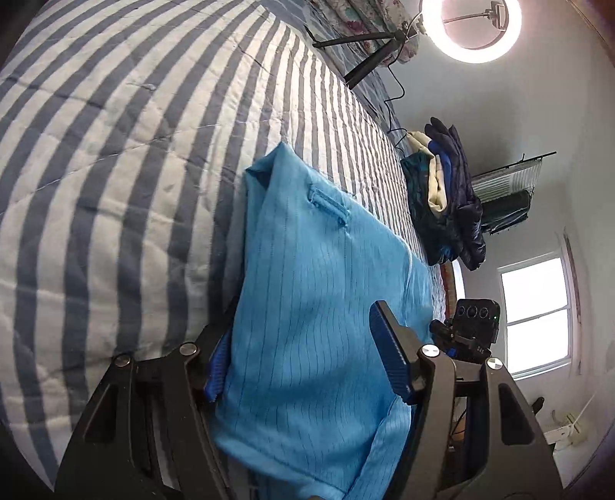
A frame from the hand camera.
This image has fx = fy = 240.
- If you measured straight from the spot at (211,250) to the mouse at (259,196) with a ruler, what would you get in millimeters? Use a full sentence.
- This photo doesn't show any mouse.
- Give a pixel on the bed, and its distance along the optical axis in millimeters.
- (115,192), 70 millimetres
